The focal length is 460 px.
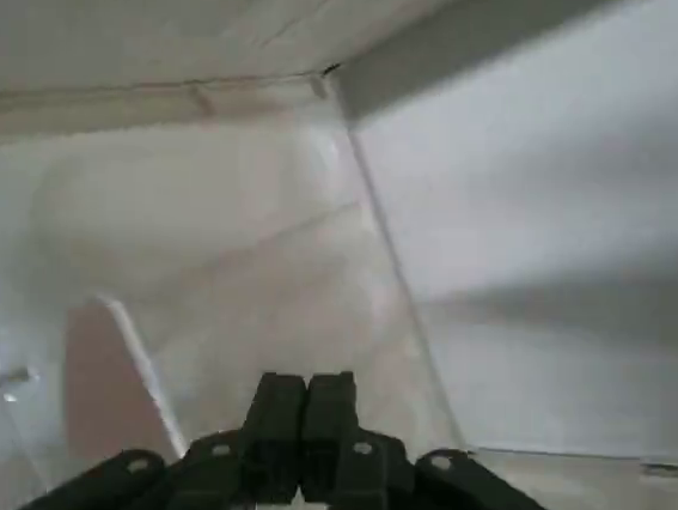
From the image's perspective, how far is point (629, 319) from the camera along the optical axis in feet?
0.688

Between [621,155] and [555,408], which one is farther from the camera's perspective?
[555,408]

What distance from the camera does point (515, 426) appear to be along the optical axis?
259mm

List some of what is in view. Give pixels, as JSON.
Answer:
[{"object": "oval handle cutout", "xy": [120, 380]}]

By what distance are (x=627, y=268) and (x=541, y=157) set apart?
62 mm

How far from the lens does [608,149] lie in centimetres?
18.9

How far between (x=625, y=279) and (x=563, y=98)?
8.4cm

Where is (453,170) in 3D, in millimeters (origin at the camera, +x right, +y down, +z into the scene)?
(57, -42, 231)

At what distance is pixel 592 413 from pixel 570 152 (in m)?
0.132

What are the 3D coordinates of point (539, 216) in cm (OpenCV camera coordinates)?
(9.3, -1.8, 21.5)

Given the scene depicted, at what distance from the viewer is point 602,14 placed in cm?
17.8

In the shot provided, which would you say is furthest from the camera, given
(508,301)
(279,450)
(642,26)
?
(508,301)

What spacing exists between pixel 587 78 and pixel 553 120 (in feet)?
0.066

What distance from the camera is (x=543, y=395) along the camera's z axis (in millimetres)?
244

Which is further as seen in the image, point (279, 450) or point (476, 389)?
point (476, 389)

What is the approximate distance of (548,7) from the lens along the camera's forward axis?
0.188 m

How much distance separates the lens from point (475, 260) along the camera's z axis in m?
0.240

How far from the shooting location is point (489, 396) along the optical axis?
263mm
